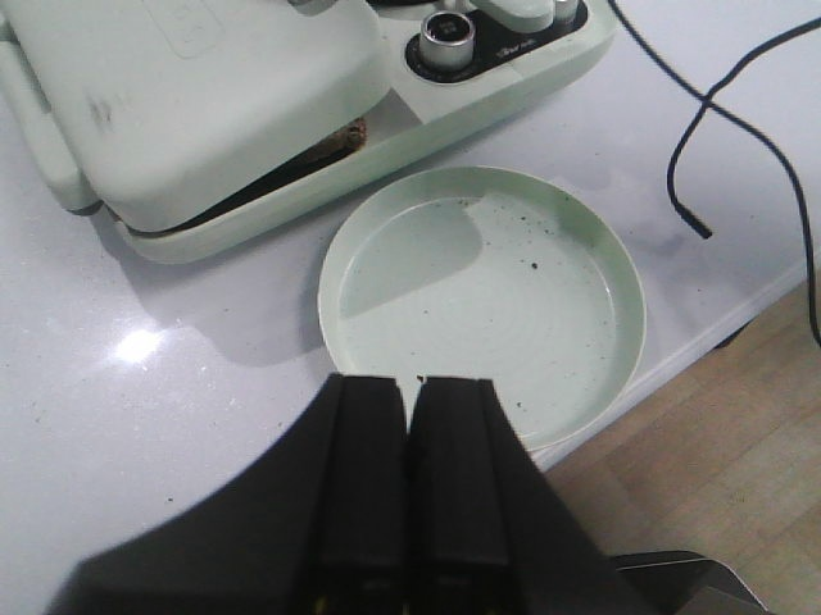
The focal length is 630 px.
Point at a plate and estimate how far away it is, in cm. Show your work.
Location: (475, 272)
Edge pixels: (331, 244), (640, 351)
Span in pixels = sqrt((640 - 331)**2 + (351 - 244)**2) = 327 px
Physical span ~ 18.4 cm
Depth = focal length * physical span / span in pixels = 630 * 18.4 / 327 = 35.4 cm
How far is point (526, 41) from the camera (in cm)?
40.4
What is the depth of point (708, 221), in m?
0.412
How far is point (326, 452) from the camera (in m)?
0.088
